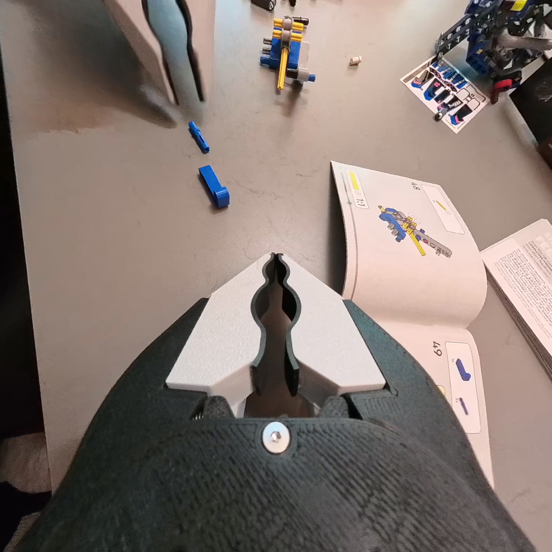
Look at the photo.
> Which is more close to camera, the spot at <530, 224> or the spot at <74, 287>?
spot at <74, 287>
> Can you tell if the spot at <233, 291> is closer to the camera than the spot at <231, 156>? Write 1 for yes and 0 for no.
1
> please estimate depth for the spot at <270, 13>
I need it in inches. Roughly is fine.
9
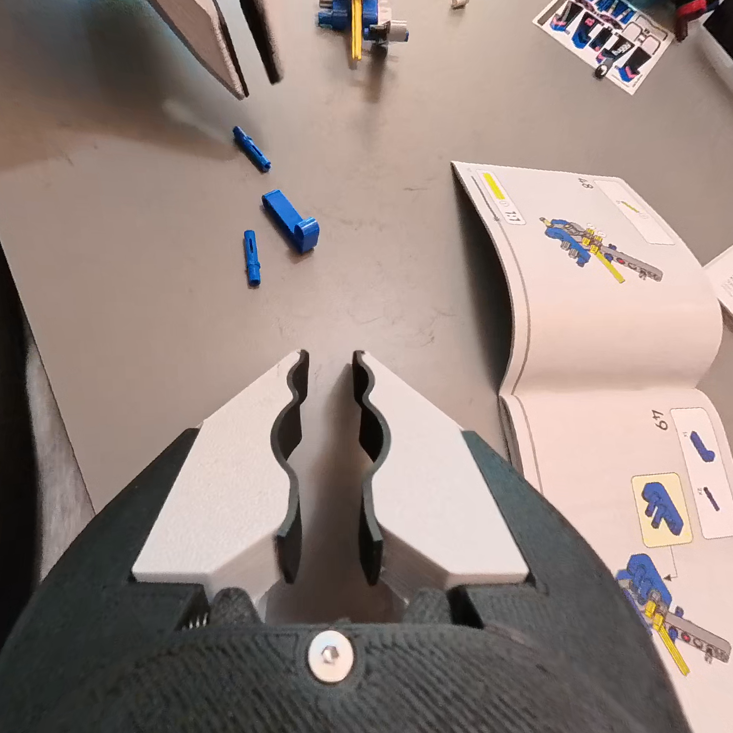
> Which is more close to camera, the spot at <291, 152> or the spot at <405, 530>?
spot at <405, 530>
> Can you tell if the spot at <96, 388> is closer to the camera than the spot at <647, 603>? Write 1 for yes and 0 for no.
1
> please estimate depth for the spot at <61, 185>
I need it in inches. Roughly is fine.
6
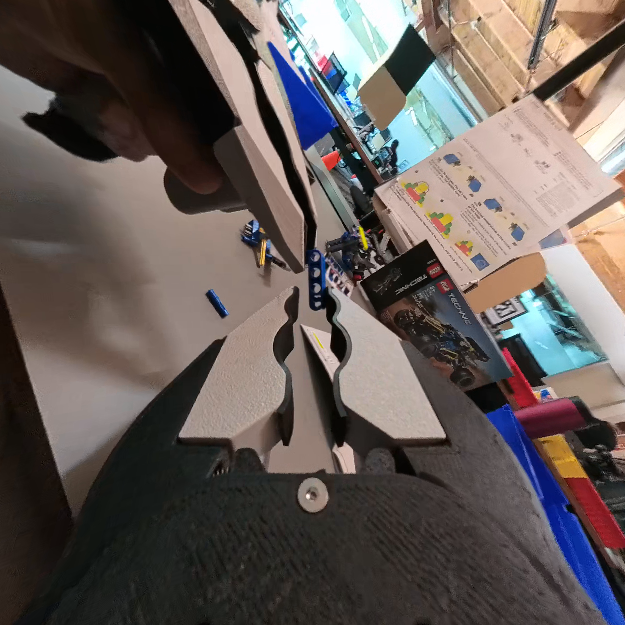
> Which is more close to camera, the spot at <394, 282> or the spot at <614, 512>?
spot at <394, 282>
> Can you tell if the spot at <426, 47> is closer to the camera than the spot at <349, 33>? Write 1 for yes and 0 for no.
1
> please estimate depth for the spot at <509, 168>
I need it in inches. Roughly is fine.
22
